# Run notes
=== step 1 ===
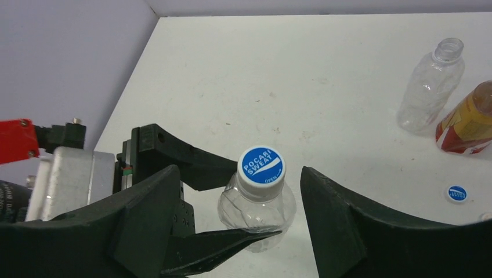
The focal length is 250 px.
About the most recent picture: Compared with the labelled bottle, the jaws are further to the left in the image.
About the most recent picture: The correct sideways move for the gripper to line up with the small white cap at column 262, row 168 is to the right.
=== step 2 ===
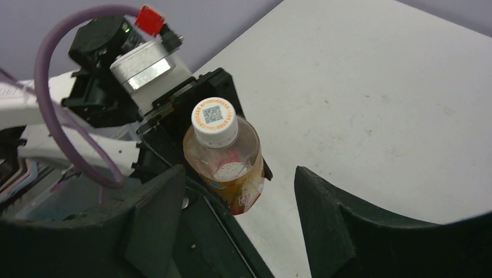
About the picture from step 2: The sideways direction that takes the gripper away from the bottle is right.
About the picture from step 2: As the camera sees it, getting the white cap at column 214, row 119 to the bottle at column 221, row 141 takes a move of 0.004 m to the right, 0.015 m down and 0.006 m forward.
